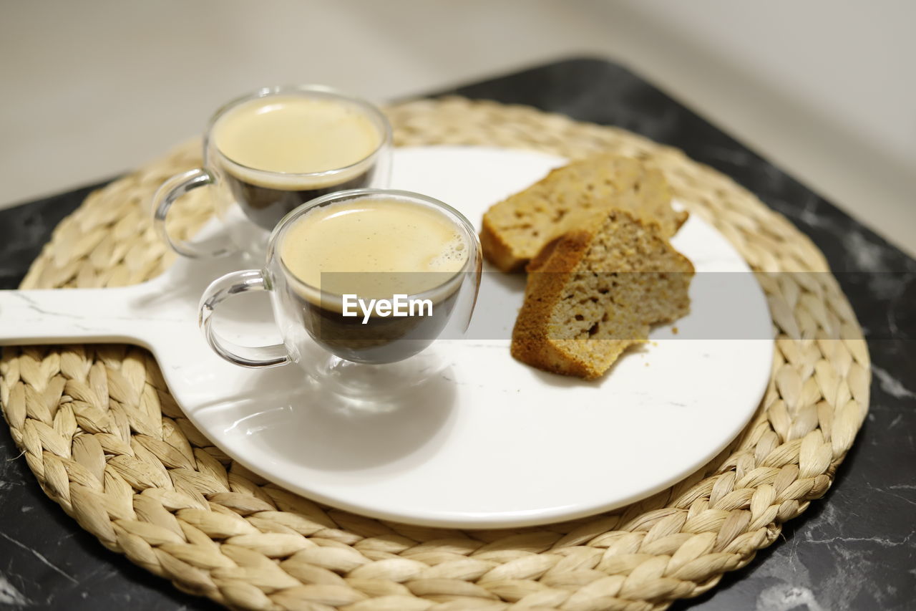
A gripper closing on the glass cup handle seen at (225, 345) needs an opening of about 2.7 centimetres.
The real-world width of the dark espresso coffee seen at (375, 275) is close to 5.6 centimetres.
Comparing the piece of cake with crumbly texture seen at (575, 205) and the double-walled glass cup seen at (336, 310), the more distant object is the piece of cake with crumbly texture.
